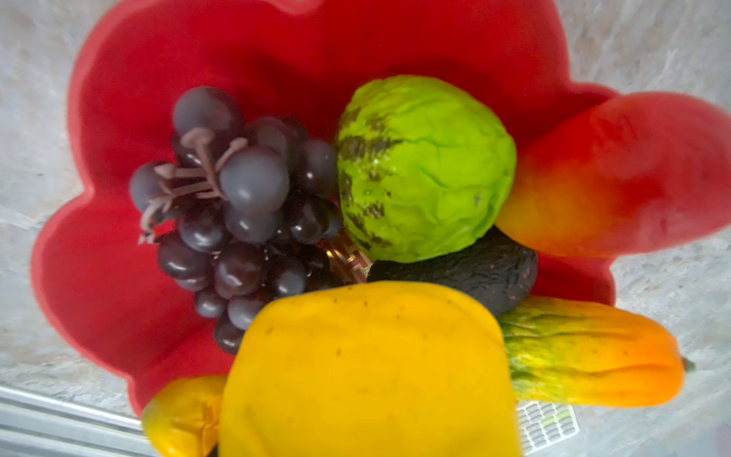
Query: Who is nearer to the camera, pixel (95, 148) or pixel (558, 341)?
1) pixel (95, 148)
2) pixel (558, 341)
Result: 1
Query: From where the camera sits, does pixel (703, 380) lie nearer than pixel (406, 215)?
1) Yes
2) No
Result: 2
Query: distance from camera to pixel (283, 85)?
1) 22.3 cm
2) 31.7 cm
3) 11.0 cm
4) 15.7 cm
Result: 3
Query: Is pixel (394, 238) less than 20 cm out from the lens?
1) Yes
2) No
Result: 1
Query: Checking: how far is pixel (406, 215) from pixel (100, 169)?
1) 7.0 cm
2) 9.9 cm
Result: 2
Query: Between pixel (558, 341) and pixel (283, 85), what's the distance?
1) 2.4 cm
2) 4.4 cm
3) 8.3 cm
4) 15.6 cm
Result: 4
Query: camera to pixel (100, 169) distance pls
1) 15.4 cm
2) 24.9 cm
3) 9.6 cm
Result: 3
